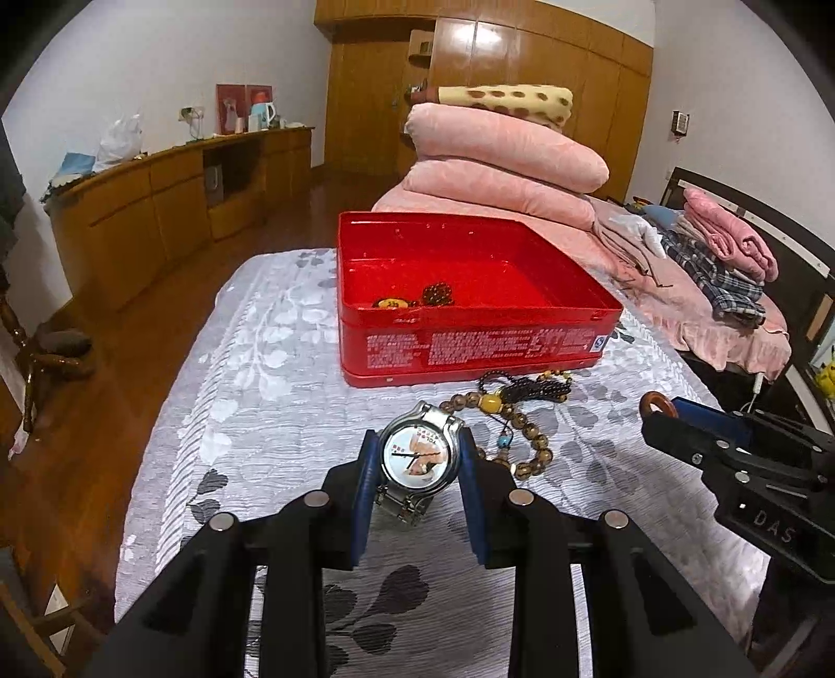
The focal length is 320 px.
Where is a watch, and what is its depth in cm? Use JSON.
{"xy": [421, 455], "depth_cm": 10.9}
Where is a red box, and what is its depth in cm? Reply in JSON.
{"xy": [526, 309], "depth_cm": 21.7}
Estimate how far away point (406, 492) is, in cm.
10.8
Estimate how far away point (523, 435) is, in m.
0.216
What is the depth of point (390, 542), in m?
0.151
